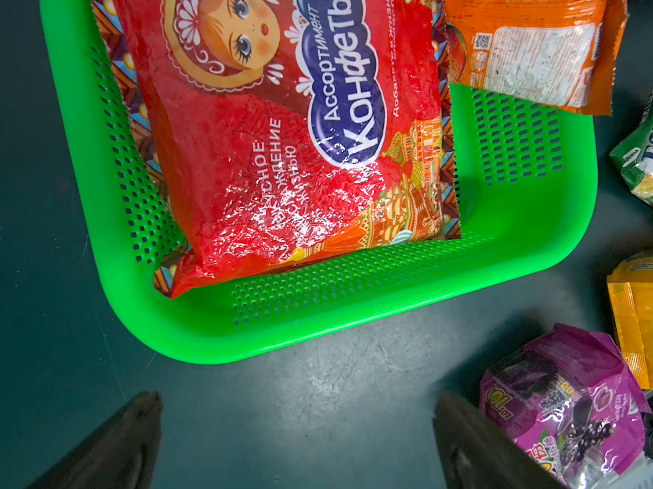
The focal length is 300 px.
* **wrist-cam fingertip alignment to the basket at 524,146:** 0.21 metres to the right; 0.04 metres up
* **shift to point the gripper at the small orange bag at 532,47:** 0.16 metres to the right; 0.11 metres up
